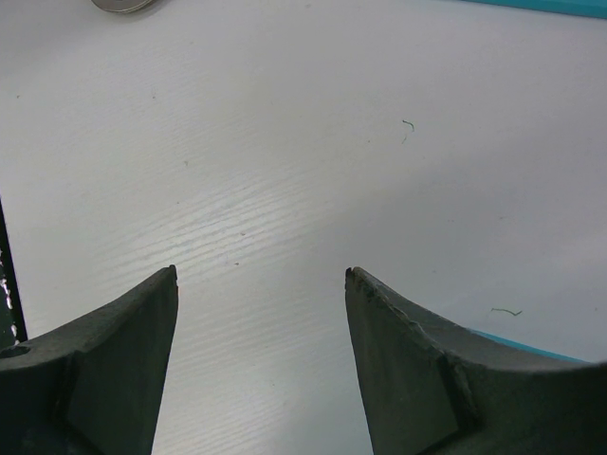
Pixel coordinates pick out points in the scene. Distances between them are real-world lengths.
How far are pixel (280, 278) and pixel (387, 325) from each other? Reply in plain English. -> About 177 millimeters, straight-line.
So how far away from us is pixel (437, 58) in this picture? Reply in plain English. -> Roughly 301 millimeters.
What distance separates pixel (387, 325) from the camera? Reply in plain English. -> Pixel (387, 325) sits about 99 millimeters away.
